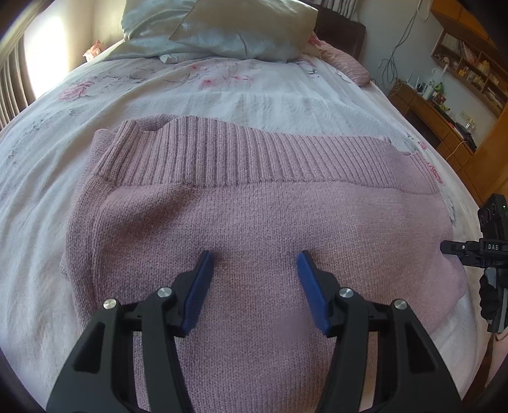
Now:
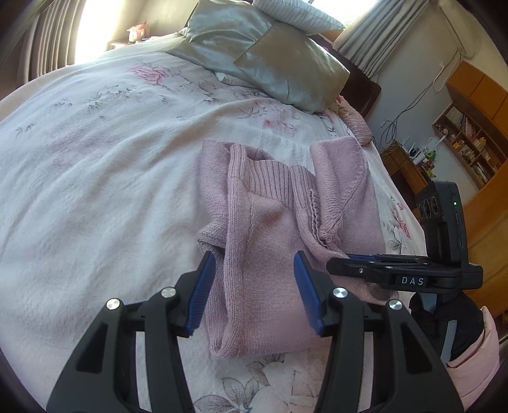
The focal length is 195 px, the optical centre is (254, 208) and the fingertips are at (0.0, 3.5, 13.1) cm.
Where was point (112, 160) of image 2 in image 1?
[12, 204]
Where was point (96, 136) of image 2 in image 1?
[8, 184]
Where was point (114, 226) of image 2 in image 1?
[13, 271]
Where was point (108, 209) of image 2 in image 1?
[10, 255]
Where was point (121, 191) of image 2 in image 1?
[17, 234]
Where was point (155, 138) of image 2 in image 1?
[49, 160]
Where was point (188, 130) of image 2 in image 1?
[81, 134]
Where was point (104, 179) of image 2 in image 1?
[8, 226]
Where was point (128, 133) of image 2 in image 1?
[29, 168]
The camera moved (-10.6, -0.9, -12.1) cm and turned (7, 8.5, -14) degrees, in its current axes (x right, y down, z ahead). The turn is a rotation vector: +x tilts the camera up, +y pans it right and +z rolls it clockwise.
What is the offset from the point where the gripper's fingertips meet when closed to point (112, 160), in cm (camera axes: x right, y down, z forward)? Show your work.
Match in image 1: (12, 204)
Lens distortion: too large to triangulate
Estimated depth ~ 16.2 cm
Right of the camera ~ -15.2 cm
Down from the camera ~ -5.1 cm
Offset = (right, down, depth) - fingertips = (-15.2, -5.1, 16.2) - (0.0, 3.5, 13.1) = (-15.2, -8.6, 3.1) cm
Between the fingers? no
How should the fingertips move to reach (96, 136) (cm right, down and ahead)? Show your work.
Match in image 1: (8, 184)
Lens distortion: too large to triangulate
Estimated depth ~ 16.1 cm
Right of the camera ~ -18.6 cm
Down from the camera ~ -8.5 cm
Offset = (right, down, depth) - fingertips = (-18.6, -8.5, 16.1) - (0.0, 3.5, 13.1) = (-18.6, -12.0, 3.0) cm
Between the fingers? no
